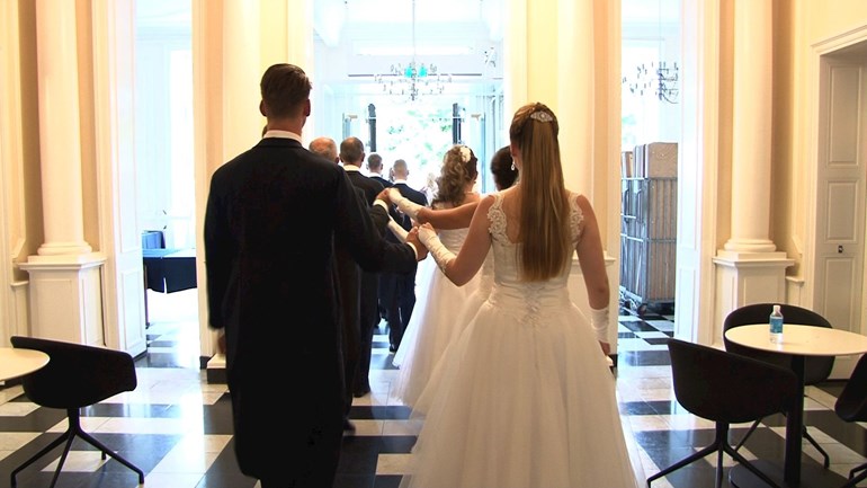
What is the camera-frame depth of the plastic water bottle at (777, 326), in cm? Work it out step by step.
Opposite edges: (776, 304), (776, 343)
Physical size parallel to the image plane ≈ 19.2 cm
Apparent size = 343 - 304 = 39 px
Focal length ≈ 690 px
Depth = focal length * physical size / apparent size = 690 * 19.2 / 39 = 339.7 cm
